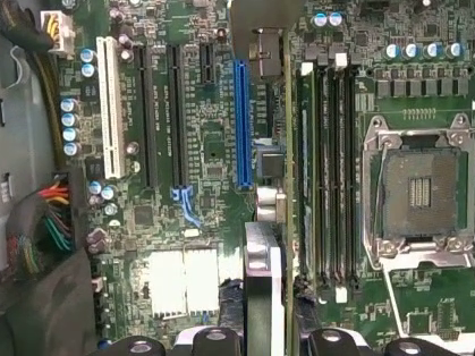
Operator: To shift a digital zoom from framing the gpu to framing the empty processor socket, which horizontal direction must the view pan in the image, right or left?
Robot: Right
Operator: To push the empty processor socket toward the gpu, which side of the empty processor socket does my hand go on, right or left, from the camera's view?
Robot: Right
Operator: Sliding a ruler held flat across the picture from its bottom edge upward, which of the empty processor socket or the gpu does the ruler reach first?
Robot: The gpu
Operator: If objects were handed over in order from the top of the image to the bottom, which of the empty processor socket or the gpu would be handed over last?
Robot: The gpu
